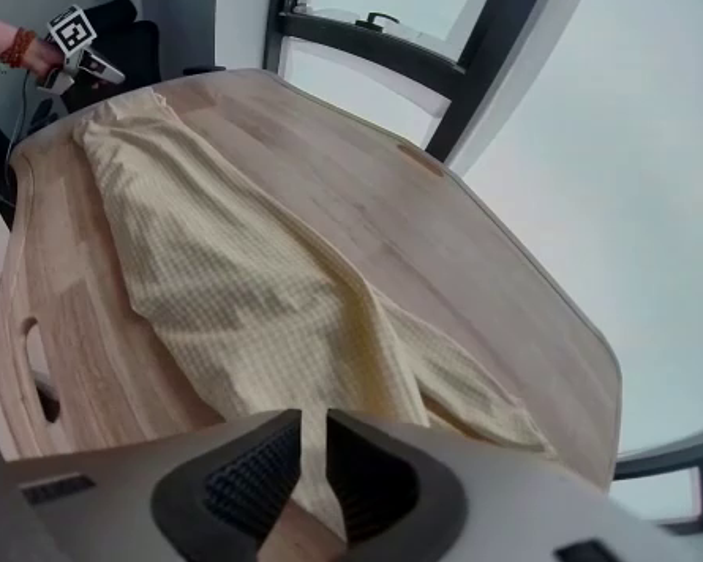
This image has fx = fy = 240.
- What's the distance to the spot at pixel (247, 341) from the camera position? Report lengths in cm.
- I'd estimate 17.6 centimeters.
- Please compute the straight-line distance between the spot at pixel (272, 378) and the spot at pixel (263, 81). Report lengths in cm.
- ~79.8 centimeters
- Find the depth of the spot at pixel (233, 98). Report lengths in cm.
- Close to 44.2 centimeters.
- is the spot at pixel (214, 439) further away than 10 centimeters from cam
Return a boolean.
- false
